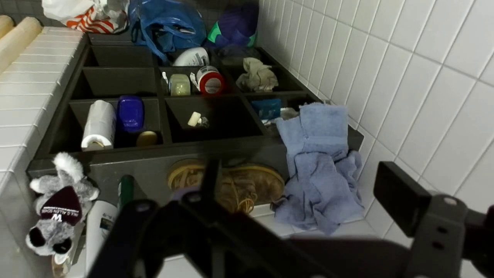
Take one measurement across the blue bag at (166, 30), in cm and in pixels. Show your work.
Actual size ≈ 33.1 cm
Edges: (131, 30), (205, 30)
Apparent size = 205 - 131 = 74 px
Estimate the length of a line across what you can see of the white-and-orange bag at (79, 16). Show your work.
Actual size ≈ 30.4 cm
Edges: (46, 16), (127, 16)
Apparent size = 127 - 46 = 81 px
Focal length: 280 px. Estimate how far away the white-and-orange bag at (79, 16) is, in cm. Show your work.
Distance from the camera = focal length × actual size / apparent size = 280 × 30.4 / 81 = 105.1 cm
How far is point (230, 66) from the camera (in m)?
1.17
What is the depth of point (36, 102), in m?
0.69
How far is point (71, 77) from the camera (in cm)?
89.5
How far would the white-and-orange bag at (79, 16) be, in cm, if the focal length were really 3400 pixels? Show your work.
Distance from the camera = focal length × actual size / apparent size = 3400 × 30.4 / 81 = 1276.0 cm
